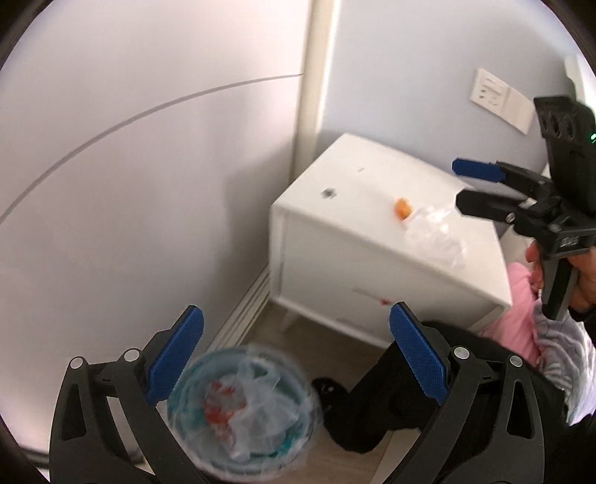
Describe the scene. A white cabinet stands in a corner against a pale wall, with a small orange item and a crumpled clear plastic bag on top. A round bin with rubbish in it sits on the floor in front, and a person in dark trousers and a dark shoe is partly visible at the right. A hand holds a black gripper device at the right edge, and blue-padded jaws reach in from the bottom.
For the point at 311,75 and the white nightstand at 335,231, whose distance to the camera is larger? the point at 311,75
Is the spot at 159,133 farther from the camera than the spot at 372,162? nope
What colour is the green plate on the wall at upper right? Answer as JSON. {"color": "white", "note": "the wall plate is white, not green"}
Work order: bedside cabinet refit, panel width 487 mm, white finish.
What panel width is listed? The listed panel width is 487 mm.
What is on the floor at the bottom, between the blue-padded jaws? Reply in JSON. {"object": "round bin with a plastic bag and rubbish in it"}
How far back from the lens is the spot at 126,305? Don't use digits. nine inches
